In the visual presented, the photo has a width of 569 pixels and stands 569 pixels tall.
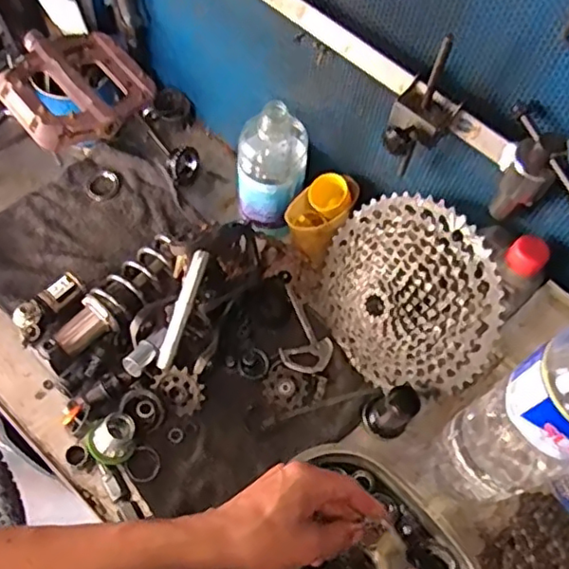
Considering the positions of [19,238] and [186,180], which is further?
[186,180]

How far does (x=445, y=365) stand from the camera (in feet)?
1.899

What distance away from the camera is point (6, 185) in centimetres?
74.8

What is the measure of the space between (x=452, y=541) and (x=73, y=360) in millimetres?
416

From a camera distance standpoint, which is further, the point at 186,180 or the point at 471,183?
the point at 186,180

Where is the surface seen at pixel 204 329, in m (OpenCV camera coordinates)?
(-0.089, 0.050, 0.656)

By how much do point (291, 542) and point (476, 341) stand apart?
252 millimetres

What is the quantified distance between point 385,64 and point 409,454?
1.221ft

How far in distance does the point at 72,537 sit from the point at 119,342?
275mm

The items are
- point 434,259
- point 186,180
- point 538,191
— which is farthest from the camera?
point 186,180

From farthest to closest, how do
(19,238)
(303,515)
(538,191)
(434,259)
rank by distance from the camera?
1. (19,238)
2. (434,259)
3. (538,191)
4. (303,515)

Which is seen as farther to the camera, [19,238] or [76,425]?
[19,238]

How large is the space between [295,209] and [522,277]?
234mm

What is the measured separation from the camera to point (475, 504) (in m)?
0.609

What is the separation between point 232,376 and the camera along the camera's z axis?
0.635 m

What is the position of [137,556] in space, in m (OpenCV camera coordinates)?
(-0.101, 0.186, 0.393)

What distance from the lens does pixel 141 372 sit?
60.0 cm

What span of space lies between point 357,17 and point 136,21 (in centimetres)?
31.1

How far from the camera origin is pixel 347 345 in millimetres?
667

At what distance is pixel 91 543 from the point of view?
38.8 cm

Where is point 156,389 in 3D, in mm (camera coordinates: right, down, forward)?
(-131, 108, 604)

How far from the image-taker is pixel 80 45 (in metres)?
0.512

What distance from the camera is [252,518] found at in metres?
0.420
